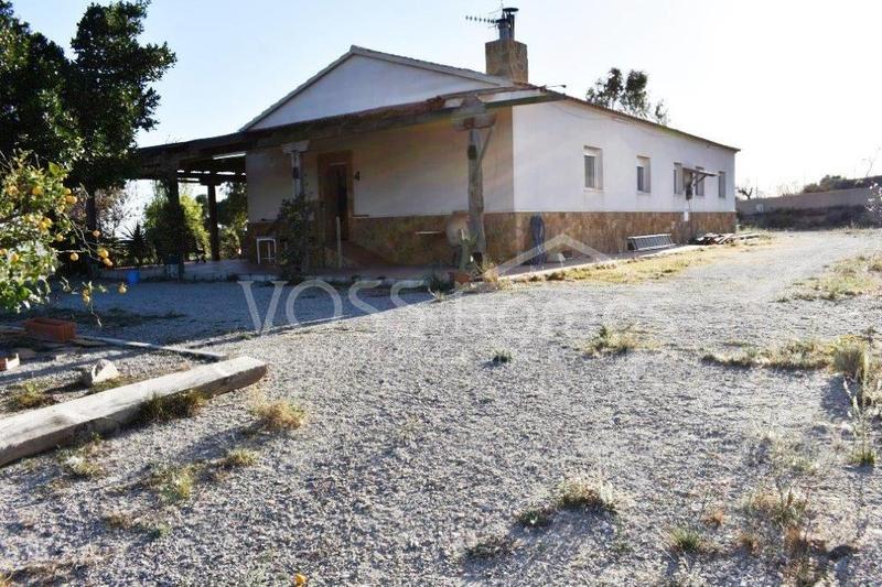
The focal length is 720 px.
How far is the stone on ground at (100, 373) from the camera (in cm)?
526.8
